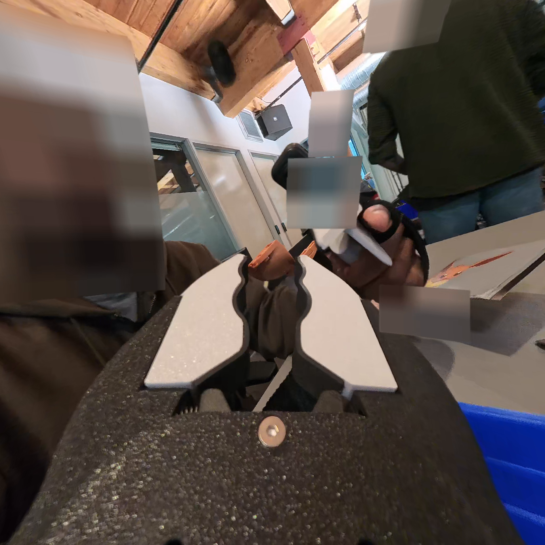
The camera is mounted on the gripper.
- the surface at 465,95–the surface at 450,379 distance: 921 mm
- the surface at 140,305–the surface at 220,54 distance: 3610 mm
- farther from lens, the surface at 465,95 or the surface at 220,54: the surface at 220,54
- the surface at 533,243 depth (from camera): 261 mm
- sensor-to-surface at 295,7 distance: 2454 mm
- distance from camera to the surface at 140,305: 360 mm
